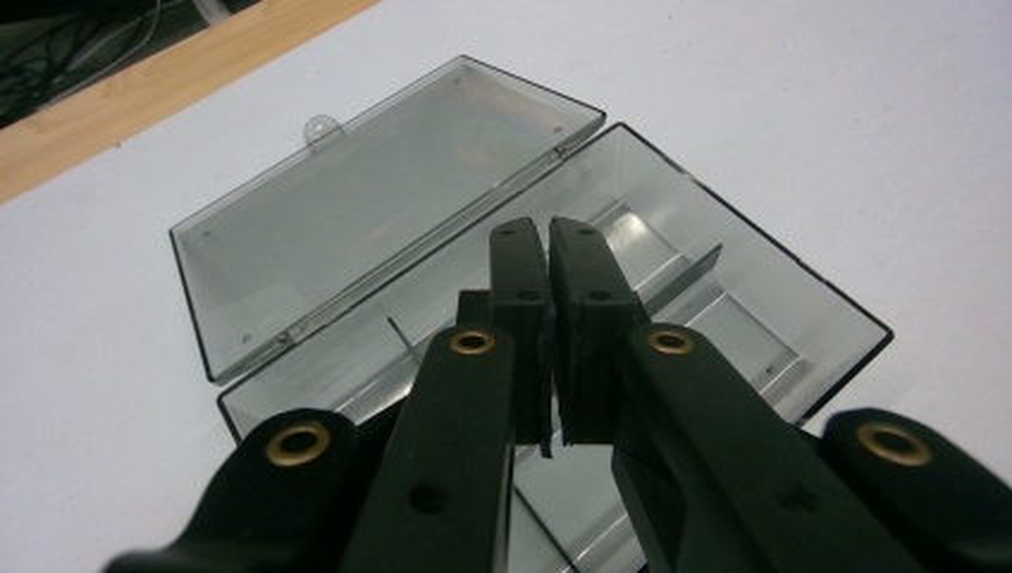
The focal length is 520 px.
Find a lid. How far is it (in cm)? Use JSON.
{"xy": [335, 220], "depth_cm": 25.4}
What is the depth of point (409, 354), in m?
0.216
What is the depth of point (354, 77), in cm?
30.8
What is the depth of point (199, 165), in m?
0.285
